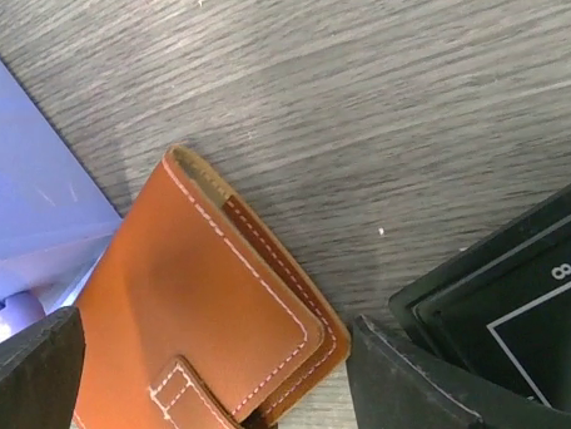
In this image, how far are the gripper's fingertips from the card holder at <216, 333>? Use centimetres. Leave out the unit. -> 0.2
